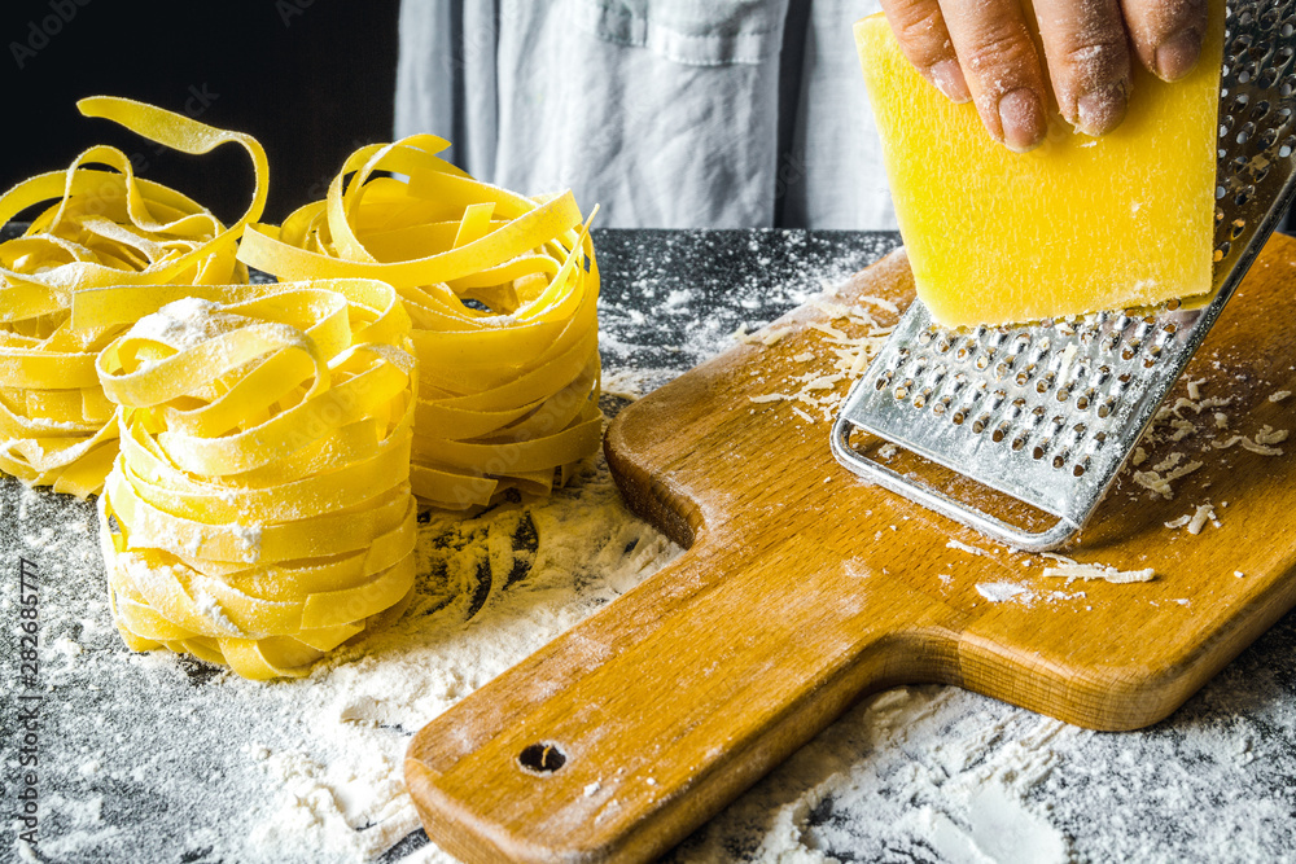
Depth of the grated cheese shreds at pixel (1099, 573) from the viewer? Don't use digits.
Fourteen inches
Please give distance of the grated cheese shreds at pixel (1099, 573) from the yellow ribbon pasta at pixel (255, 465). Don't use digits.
Six inches
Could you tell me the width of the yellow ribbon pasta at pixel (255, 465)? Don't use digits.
Two inches
